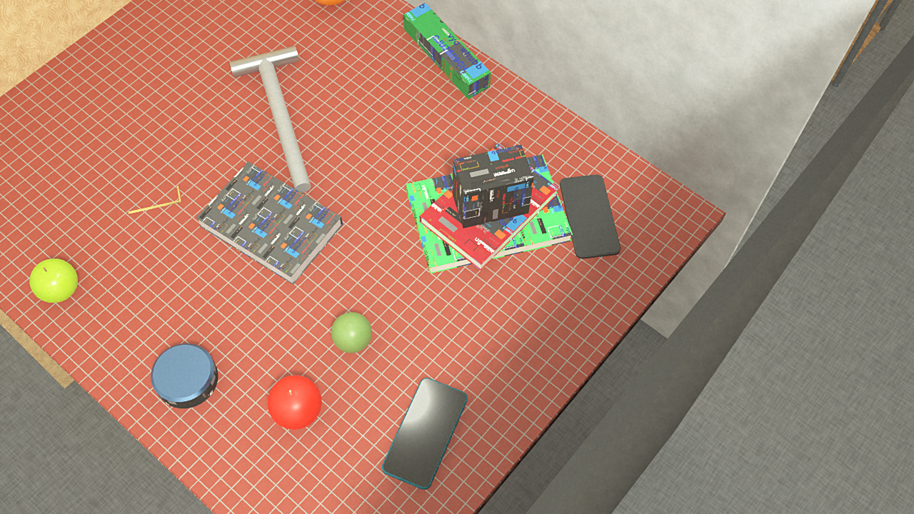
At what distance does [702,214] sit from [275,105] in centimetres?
69.0

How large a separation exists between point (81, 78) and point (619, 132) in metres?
0.97

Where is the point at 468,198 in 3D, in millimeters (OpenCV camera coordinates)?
(15, -82, 1315)

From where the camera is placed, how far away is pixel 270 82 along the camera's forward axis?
5.009 feet

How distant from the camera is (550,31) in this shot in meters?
1.75

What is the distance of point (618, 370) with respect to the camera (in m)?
2.23

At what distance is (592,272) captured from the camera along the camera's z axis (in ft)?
4.58

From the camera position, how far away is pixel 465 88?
1.53 metres

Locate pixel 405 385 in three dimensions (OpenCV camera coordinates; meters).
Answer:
(-0.072, 0.178, 1.310)

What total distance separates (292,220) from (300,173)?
0.08 metres

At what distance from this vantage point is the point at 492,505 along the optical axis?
6.817 feet

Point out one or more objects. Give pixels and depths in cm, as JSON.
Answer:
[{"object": "phone", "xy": [590, 216], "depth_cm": 143.4}, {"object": "box", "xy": [492, 185], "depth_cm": 131.0}]

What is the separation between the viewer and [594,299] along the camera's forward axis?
137.6cm

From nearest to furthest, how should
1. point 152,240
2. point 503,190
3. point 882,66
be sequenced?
point 503,190 → point 152,240 → point 882,66

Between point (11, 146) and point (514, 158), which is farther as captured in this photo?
point (11, 146)

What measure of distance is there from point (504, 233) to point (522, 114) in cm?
24.9

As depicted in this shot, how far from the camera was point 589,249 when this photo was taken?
1406 mm

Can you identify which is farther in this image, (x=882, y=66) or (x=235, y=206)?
(x=882, y=66)
